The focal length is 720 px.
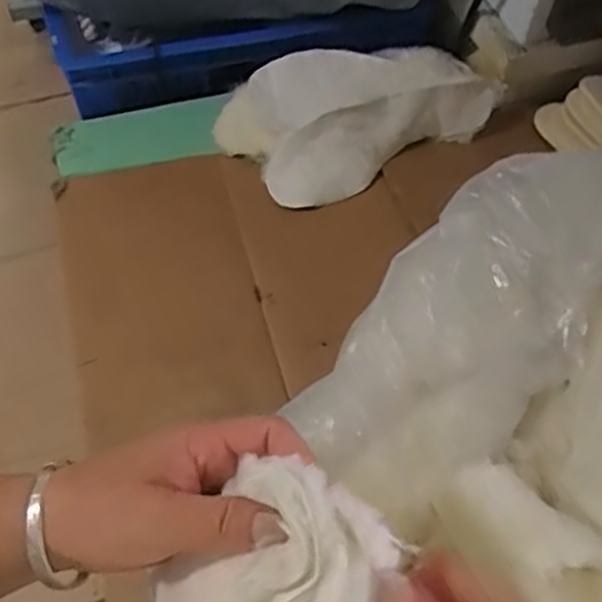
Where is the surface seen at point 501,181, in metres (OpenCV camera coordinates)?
(0.119, -0.071, 0.422)

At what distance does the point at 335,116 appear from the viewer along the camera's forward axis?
0.78 m

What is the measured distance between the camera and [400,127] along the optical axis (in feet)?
2.66

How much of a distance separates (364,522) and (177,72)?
2.271 feet

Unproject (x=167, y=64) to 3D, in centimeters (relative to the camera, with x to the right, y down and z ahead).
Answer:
(-15.6, -27.8, 85.2)

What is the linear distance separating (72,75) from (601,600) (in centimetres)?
74.2

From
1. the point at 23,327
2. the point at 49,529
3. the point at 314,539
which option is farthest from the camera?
the point at 23,327

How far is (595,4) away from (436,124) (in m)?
0.23

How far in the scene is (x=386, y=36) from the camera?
88.9 centimetres

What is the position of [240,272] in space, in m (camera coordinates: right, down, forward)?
(-0.061, -0.029, 0.731)

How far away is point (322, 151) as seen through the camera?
0.79m

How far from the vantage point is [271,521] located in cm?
31.3

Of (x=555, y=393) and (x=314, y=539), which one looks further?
(x=555, y=393)

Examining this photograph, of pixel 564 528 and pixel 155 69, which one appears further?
pixel 155 69

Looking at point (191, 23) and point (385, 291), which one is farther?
point (191, 23)

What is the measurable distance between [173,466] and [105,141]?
0.63 metres

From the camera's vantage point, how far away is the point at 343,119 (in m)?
0.79

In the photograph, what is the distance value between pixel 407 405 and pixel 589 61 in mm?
565

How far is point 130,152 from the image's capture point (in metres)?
0.87

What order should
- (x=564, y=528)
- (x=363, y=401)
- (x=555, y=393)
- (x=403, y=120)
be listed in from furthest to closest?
(x=403, y=120) → (x=555, y=393) → (x=363, y=401) → (x=564, y=528)

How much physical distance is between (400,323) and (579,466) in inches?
6.73

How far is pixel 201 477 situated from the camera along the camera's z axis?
0.34 metres

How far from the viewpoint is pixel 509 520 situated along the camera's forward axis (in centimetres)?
41.4
